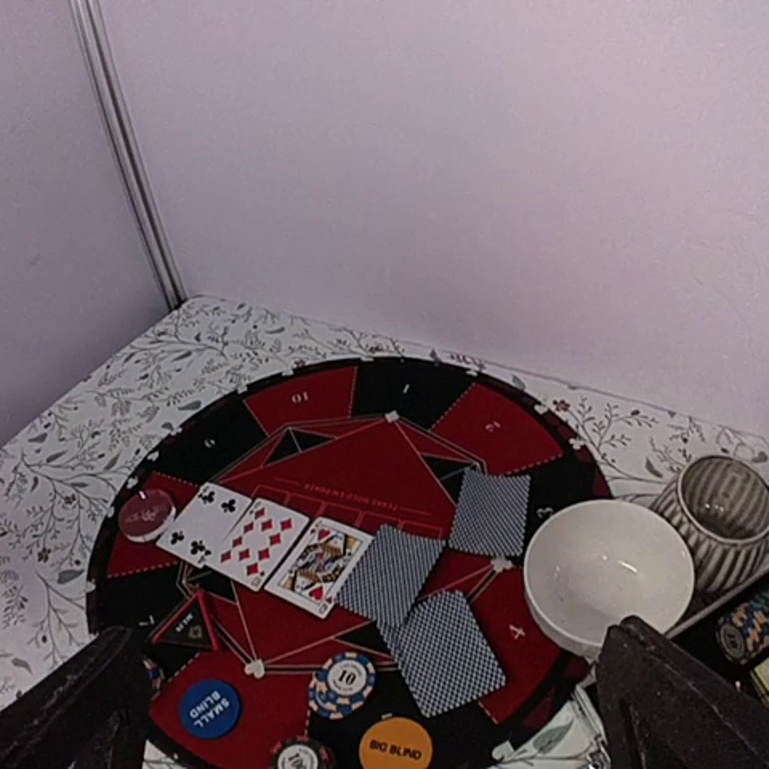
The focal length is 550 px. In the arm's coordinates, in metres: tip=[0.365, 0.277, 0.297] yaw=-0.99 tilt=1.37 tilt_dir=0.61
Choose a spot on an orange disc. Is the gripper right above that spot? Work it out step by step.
Orange disc: pixel (398, 744)
Going straight down, the gripper lands: below the image
Gap right in the image: about -0.023 m
Gap up in the image: about 0.057 m
Image right, in the arm's axes = (cos(yaw), sin(yaw)) = (cos(-0.99), sin(-0.99)) = (0.549, -0.836)
Image up, in the arm's axes = (-sin(yaw), cos(yaw)) = (0.836, 0.549)
Move = gap right * image right + gap up * image up = -0.023 * (0.549, -0.836) + 0.057 * (0.836, 0.549) = (0.035, 0.051) m
New position = tip + move = (0.365, 0.277) + (0.035, 0.051) = (0.400, 0.328) m
Distance to move = sqrt(0.035^2 + 0.051^2) = 0.062 m
Lined up (within 0.02 m)? 0.062 >= 0.02, so no
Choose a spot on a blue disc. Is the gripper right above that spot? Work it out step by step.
Blue disc: pixel (209, 708)
Going straight down, the gripper lands: below the image
Gap right in the image: about -0.161 m
Gap up in the image: about 0.085 m
Image right, in the arm's axes = (cos(yaw), sin(yaw)) = (cos(-0.99), sin(-0.99)) = (0.549, -0.836)
Image up, in the arm's axes = (-sin(yaw), cos(yaw)) = (0.836, 0.549)
Move = gap right * image right + gap up * image up = -0.161 * (0.549, -0.836) + 0.085 * (0.836, 0.549) = (-0.017, 0.181) m
New position = tip + move = (0.365, 0.277) + (-0.017, 0.181) = (0.348, 0.458) m
Distance to move = sqrt((-0.017)^2 + 0.181^2) = 0.182 m
Lined up (within 0.02 m)? 0.182 >= 0.02, so no
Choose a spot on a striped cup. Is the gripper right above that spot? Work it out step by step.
Striped cup: pixel (718, 500)
Going straight down, the gripper lands: below the image
Gap right in the image: about 0.246 m
Gap up in the image: about 0.191 m
Image right, in the arm's axes = (cos(yaw), sin(yaw)) = (cos(-0.99), sin(-0.99)) = (0.549, -0.836)
Image up, in the arm's axes = (-sin(yaw), cos(yaw)) = (0.836, 0.549)
Move = gap right * image right + gap up * image up = 0.246 * (0.549, -0.836) + 0.191 * (0.836, 0.549) = (0.295, -0.101) m
New position = tip + move = (0.365, 0.277) + (0.295, -0.101) = (0.660, 0.176) m
Distance to move = sqrt(0.295^2 + (-0.101)^2) = 0.312 m
Lined up (within 0.02 m)? 0.312 >= 0.02, so no
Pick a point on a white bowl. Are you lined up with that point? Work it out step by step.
White bowl: pixel (604, 561)
Going straight down, the gripper lands: below the image
Gap right in the image: about 0.137 m
Gap up in the image: about 0.164 m
Image right, in the arm's axes = (cos(yaw), sin(yaw)) = (cos(-0.99), sin(-0.99)) = (0.549, -0.836)
Image up, in the arm's axes = (-sin(yaw), cos(yaw)) = (0.836, 0.549)
Move = gap right * image right + gap up * image up = 0.137 * (0.549, -0.836) + 0.164 * (0.836, 0.549) = (0.212, -0.024) m
New position = tip + move = (0.365, 0.277) + (0.212, -0.024) = (0.577, 0.253) m
Distance to move = sqrt(0.212^2 + (-0.024)^2) = 0.213 m
Lined up (within 0.02 m)? 0.213 >= 0.02, so no
